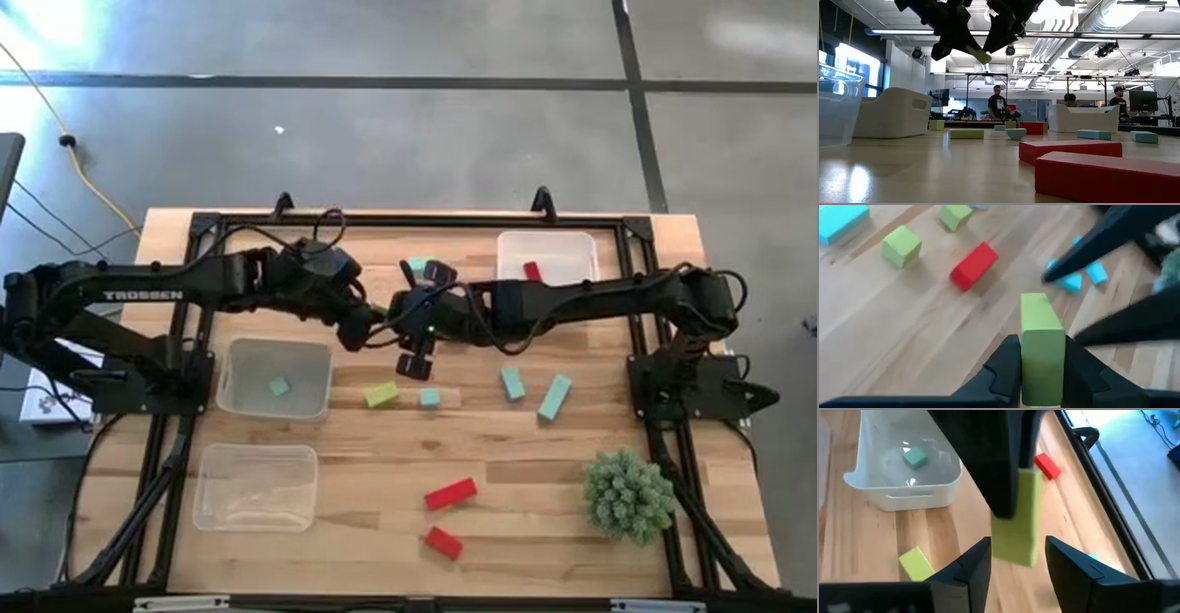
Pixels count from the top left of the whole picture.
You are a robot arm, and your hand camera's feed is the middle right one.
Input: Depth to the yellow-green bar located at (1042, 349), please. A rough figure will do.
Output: 8 centimeters
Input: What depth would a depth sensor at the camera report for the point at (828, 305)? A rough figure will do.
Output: 25 centimeters
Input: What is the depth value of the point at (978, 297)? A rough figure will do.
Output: 32 centimeters
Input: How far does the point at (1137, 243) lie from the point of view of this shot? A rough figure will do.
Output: 53 centimeters
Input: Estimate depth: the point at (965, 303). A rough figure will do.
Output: 31 centimeters
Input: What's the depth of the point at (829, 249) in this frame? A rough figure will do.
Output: 27 centimeters
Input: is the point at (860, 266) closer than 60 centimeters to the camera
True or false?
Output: true
